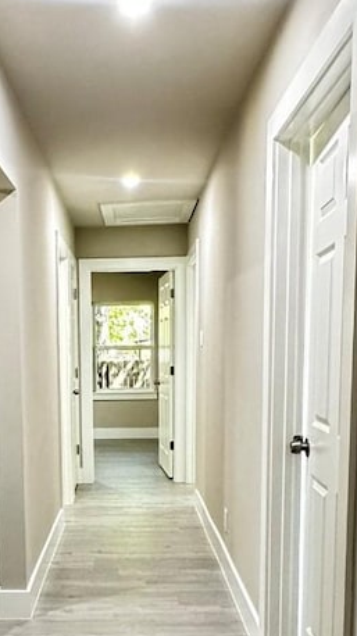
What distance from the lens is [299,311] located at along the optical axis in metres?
2.47

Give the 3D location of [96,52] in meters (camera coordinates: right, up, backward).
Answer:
(-0.33, 0.97, -2.66)

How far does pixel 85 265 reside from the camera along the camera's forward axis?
6.08 meters

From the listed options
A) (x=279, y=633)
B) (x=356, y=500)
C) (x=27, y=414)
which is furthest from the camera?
(x=27, y=414)

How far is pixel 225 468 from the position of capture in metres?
3.72

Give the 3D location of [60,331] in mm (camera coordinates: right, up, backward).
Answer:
(-851, -115, -4651)

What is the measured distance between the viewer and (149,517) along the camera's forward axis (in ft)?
15.5

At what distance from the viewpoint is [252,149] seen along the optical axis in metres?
3.04

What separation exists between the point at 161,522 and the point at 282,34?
320 cm

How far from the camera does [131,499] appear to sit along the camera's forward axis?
5290 mm

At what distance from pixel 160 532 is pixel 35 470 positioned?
1361 millimetres

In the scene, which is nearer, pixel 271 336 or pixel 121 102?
pixel 271 336

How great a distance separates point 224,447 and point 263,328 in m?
1.37

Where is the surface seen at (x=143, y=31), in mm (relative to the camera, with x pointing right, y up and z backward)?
(-143, 972, -2512)

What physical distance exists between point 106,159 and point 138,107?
33.7 inches

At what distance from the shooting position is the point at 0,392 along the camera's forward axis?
9.53 ft

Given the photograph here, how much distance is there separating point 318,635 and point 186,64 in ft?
7.28

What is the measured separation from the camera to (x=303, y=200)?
2520 mm

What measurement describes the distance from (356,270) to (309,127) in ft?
3.14

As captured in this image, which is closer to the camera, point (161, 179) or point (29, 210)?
point (29, 210)

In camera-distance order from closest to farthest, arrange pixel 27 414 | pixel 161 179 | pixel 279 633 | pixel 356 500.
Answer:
pixel 356 500
pixel 279 633
pixel 27 414
pixel 161 179

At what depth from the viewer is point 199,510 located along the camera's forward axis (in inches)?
189

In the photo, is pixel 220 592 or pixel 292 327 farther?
pixel 220 592
